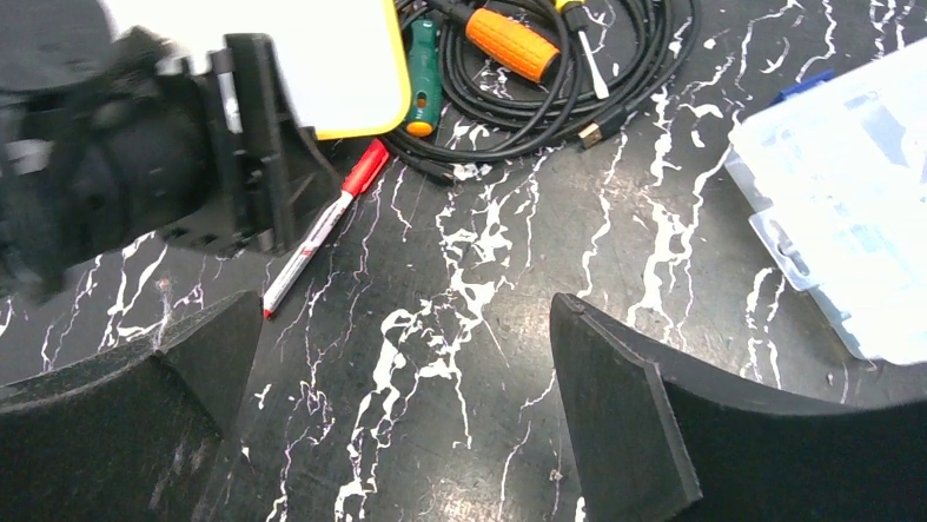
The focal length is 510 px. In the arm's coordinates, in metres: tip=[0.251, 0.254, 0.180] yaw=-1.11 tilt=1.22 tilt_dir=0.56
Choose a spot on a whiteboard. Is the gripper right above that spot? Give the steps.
Whiteboard: pixel (315, 0)
Where the gripper would land: (483, 361)
Offset right in the image: about -0.070 m
Offset up in the image: about 0.189 m
Image right, in the arm's axes = (cos(yaw), sin(yaw)) = (cos(-1.11), sin(-1.11)) = (0.445, -0.896)
Image up, in the arm's axes = (-sin(yaw), cos(yaw)) = (0.896, 0.445)
Move = offset right * image right + offset up * image up = -0.070 * (0.445, -0.896) + 0.189 * (0.896, 0.445) = (0.138, 0.147) m
Goal = tip + move = (0.251, 0.254) + (0.138, 0.147) = (0.389, 0.401) m
Distance to move = sqrt(0.138^2 + 0.147^2) = 0.202 m
Lined up (within 0.02 m)? 0.202 >= 0.02, so no
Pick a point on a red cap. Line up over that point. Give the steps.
Red cap: pixel (366, 169)
Where the gripper would land: (483, 361)
Offset right in the image: about -0.070 m
Offset up in the image: about 0.127 m
Image right, in the arm's axes = (cos(yaw), sin(yaw)) = (cos(-1.11), sin(-1.11)) = (0.445, -0.896)
Image up, in the arm's axes = (-sin(yaw), cos(yaw)) = (0.896, 0.445)
Move = offset right * image right + offset up * image up = -0.070 * (0.445, -0.896) + 0.127 * (0.896, 0.445) = (0.083, 0.119) m
Goal = tip + move = (0.251, 0.254) + (0.083, 0.119) = (0.334, 0.373) m
Distance to move = sqrt(0.083^2 + 0.119^2) = 0.145 m
Lined up to begin with (within 0.02 m)? 0.145 >= 0.02, so no
